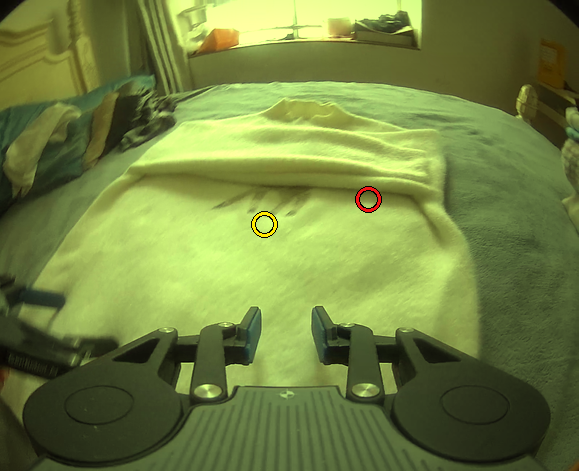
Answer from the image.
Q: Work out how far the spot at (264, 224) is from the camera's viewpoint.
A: 25.1 centimetres
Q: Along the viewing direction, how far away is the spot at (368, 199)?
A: 26.4 centimetres
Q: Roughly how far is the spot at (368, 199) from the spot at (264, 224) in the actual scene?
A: 10.8 centimetres
